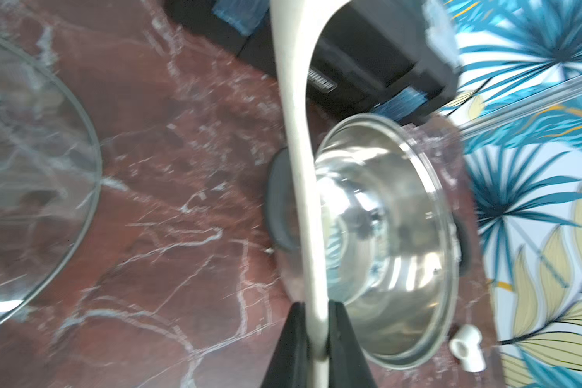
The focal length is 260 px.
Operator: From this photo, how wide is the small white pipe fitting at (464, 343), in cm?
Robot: 5.4 cm
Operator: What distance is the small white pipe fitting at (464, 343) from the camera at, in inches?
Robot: 18.9 in
